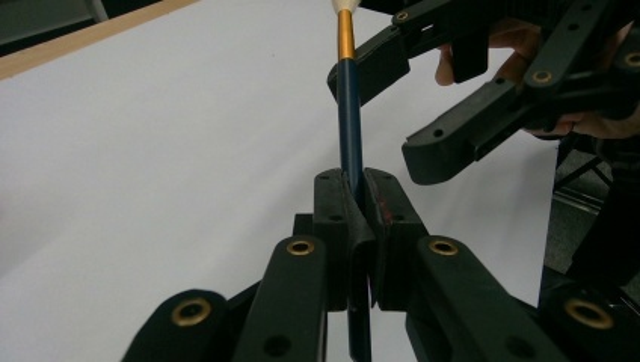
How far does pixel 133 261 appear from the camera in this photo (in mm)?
198

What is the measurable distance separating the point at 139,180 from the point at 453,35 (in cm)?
22.8

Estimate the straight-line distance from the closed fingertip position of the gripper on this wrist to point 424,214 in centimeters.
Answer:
13.9

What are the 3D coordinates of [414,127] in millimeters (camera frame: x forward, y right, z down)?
(302, 88, -49)

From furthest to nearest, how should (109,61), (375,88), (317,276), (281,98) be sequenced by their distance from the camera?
(109,61)
(281,98)
(375,88)
(317,276)

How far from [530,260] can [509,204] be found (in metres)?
0.048

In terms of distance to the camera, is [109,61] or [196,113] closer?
[196,113]

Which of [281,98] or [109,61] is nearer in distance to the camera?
[281,98]

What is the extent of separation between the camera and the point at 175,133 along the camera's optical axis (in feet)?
0.928

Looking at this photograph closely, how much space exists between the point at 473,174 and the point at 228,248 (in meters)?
0.199

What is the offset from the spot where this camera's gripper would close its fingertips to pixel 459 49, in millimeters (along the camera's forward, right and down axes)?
(47, 58, -71)

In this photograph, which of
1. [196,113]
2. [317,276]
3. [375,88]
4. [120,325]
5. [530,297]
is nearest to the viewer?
[317,276]

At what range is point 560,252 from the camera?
95.8 cm

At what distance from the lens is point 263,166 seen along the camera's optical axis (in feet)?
0.851

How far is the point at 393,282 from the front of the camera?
75 millimetres

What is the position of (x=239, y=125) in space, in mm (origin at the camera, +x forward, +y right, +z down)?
(293, -71, -49)

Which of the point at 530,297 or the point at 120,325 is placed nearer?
the point at 120,325

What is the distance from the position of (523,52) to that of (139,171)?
0.267 meters

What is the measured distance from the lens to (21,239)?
0.205m

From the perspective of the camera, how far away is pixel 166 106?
309 millimetres

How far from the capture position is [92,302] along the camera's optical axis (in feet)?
0.591

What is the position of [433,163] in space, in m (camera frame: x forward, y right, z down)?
(0.105, 0.037, -0.005)

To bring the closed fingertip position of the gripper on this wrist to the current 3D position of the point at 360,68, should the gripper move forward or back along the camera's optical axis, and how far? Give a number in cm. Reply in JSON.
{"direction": "forward", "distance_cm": 2.9}

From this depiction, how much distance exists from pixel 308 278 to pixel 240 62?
0.355m

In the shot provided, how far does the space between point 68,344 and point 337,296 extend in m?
0.168

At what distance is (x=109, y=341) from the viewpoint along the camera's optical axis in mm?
167

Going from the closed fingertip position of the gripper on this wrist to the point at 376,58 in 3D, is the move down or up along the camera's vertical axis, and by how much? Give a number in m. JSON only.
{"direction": "up", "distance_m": 0.060}
